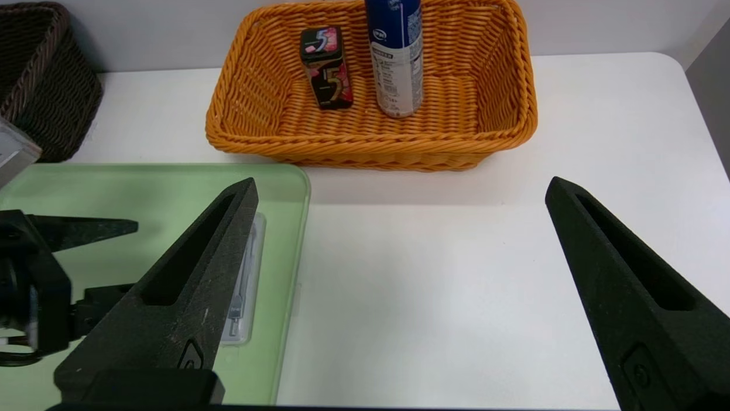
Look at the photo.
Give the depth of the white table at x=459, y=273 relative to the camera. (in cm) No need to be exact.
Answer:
34 cm
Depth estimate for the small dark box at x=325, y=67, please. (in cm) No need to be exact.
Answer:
38 cm
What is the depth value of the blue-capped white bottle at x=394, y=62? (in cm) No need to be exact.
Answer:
35 cm
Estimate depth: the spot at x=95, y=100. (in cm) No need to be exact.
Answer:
51 cm
